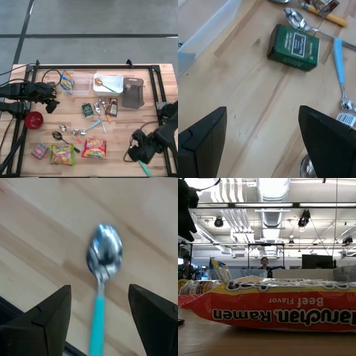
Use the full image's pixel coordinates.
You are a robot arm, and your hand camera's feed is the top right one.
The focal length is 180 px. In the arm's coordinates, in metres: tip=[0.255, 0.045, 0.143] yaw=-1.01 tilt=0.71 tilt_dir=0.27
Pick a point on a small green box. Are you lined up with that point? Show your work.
Small green box: pixel (294, 47)
Going straight down, the gripper lands at: (229, 129)
Error right in the picture ≈ 0.099 m
Error up in the picture ≈ 0.129 m
Picture right, in the arm's axes = (cos(yaw), sin(yaw)) = (cos(-1.01), sin(-1.01)) = (0.532, -0.847)
Picture up, in the arm's axes = (-sin(yaw), cos(yaw)) = (0.847, 0.532)
Move = error right × picture right + error up × picture up = 0.099 × (0.532, -0.847) + 0.129 × (0.847, 0.532) = (0.162, -0.015) m
Target = tip + move = (0.255, 0.045) + (0.162, -0.015) = (0.417, 0.030) m
Length of the move = √(0.162² + (-0.015)²) = 0.163 m
Lined up (within 0.02 m)? 0.163 ≥ 0.02, so no
